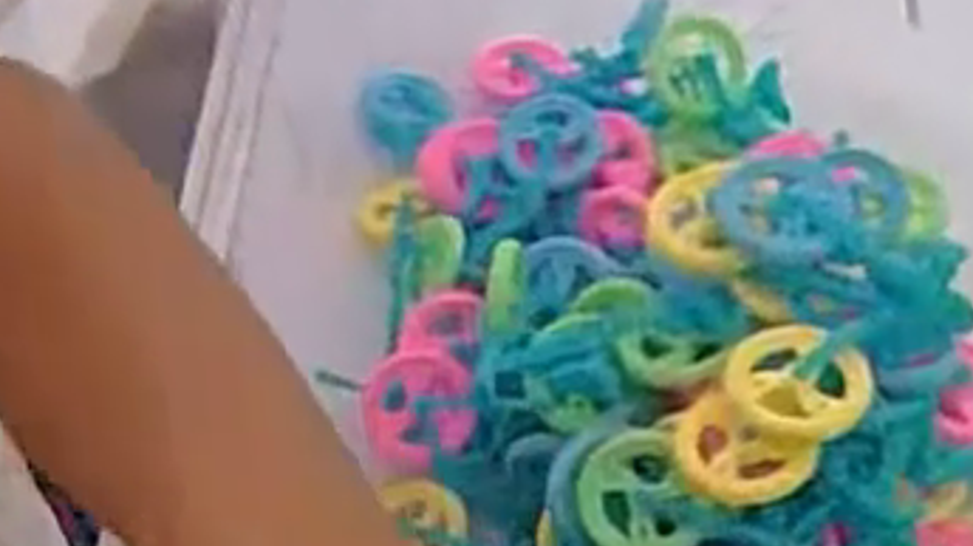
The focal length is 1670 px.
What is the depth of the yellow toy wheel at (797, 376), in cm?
35.6
